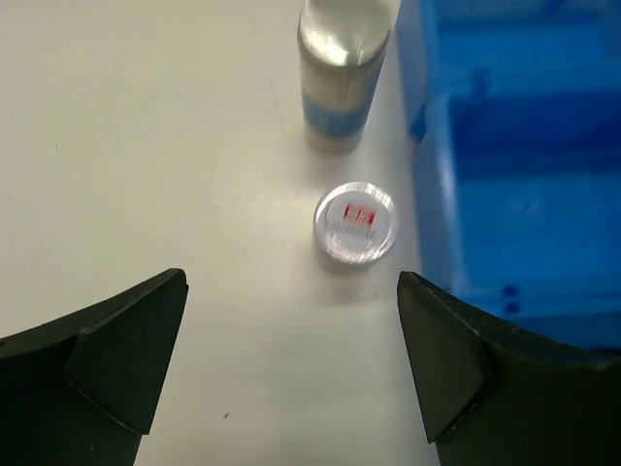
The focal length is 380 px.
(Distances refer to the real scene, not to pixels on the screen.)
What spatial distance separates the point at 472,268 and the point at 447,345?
280 millimetres

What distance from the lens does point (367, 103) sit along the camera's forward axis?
294mm

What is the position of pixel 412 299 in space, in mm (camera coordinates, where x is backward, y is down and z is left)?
(-128, 21, -37)

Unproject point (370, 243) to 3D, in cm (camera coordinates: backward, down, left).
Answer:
(-26.4, 0.5, -4.6)

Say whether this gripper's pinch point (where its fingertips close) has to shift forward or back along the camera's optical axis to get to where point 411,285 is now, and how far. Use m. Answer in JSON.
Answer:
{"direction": "back", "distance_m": 0.020}

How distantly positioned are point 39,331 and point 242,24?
0.407 m

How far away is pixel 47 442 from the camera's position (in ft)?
0.243

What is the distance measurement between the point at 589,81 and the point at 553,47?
0.530 feet

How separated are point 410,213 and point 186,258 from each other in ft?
0.717

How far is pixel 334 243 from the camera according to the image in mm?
266

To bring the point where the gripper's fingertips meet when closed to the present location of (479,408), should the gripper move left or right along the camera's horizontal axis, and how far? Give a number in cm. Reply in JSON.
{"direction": "right", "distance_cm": 4.2}

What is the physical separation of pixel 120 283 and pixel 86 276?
3.5 cm

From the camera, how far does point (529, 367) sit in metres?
0.061

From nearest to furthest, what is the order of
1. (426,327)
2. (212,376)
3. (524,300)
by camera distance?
(426,327)
(524,300)
(212,376)

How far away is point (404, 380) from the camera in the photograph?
1.106 ft

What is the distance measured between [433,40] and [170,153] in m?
0.260

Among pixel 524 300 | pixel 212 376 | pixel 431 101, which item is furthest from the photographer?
pixel 212 376

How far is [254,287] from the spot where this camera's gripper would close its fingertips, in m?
0.213

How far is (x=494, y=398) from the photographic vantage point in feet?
0.239

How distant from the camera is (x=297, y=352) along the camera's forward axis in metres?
0.345

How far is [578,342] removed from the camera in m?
0.334

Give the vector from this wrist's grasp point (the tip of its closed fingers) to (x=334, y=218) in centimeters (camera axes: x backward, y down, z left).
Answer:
(-11.9, -2.9, -2.7)

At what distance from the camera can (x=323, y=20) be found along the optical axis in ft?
0.771

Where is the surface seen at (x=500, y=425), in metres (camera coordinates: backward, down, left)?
(-0.071, 0.036, -0.037)

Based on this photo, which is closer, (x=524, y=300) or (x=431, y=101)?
(x=524, y=300)

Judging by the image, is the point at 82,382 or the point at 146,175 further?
the point at 146,175

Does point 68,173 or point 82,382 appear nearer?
point 82,382
